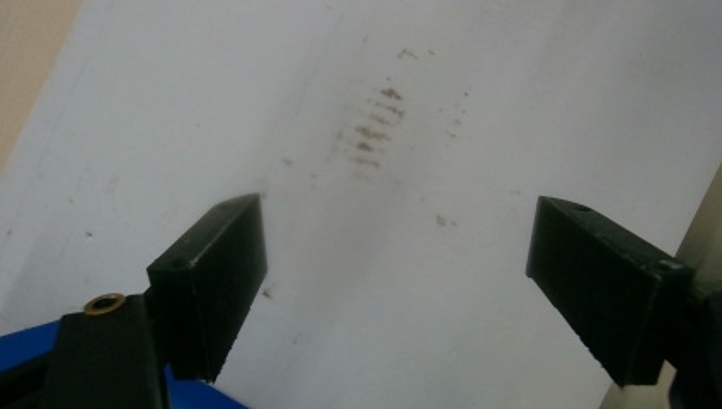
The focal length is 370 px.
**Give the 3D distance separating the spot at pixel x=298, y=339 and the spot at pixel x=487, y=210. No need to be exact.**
About 173 mm

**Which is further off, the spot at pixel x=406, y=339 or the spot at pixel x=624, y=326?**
The spot at pixel x=406, y=339

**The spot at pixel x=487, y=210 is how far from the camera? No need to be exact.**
About 275 mm

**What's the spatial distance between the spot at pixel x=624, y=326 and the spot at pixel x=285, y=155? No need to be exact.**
About 250 mm

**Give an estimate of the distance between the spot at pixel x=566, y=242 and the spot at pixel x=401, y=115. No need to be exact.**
About 210 mm

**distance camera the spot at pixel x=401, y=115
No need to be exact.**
About 282 mm

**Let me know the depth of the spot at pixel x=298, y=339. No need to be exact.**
About 281 mm

